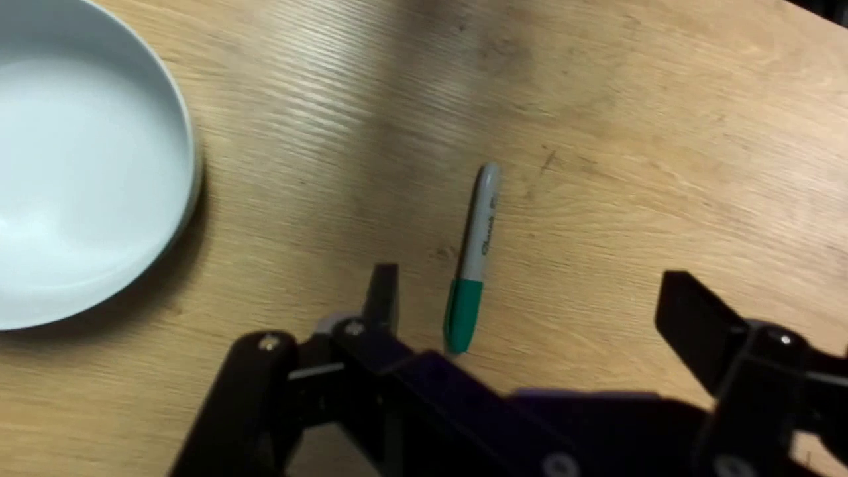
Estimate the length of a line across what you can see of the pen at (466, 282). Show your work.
Physical size ≈ 13.9 cm
Edge pixels: (454, 353), (488, 162)
Size in the image = √((488 − 454)² + (353 − 162)²) = 194 px
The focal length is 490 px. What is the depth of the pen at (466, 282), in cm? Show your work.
Depth = focal length × physical size ÷ size in the image = 490 × 13.9 ÷ 194 = 35.1 cm
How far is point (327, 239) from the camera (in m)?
0.337
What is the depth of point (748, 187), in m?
0.407
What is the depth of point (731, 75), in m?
0.405
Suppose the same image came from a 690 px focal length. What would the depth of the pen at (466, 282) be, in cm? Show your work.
Depth = focal length × physical size ÷ size in the image = 690 × 13.9 ÷ 194 = 49.4 cm
